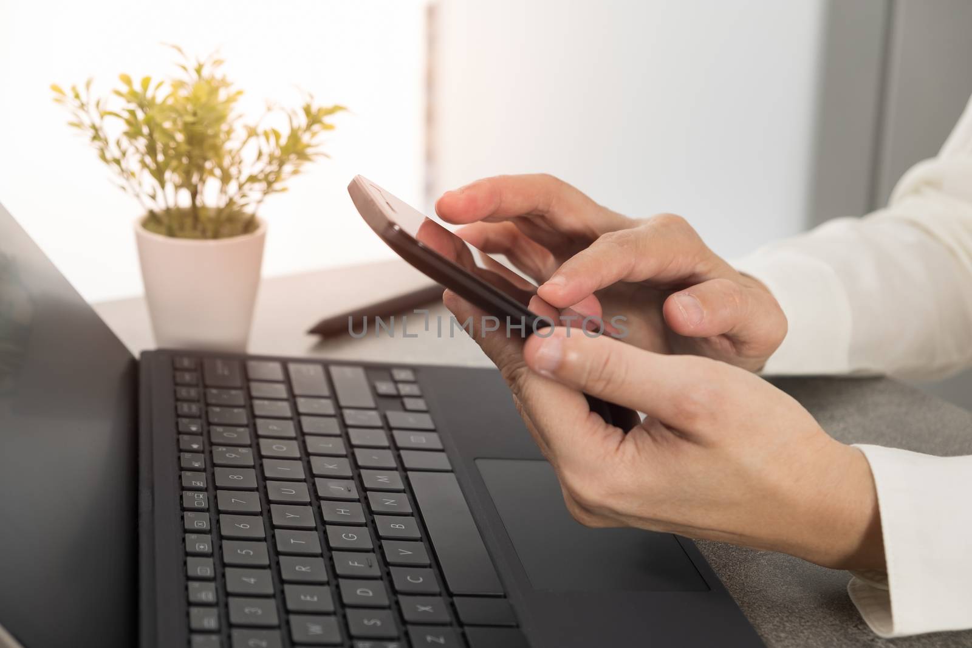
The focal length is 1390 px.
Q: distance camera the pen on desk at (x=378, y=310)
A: approximately 0.797 meters
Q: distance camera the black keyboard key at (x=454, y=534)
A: approximately 0.533 meters
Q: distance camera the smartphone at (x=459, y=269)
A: approximately 0.485 meters
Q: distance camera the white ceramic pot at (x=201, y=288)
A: approximately 0.692 meters
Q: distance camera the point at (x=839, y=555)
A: approximately 0.529 meters
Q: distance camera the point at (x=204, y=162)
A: approximately 0.679 meters
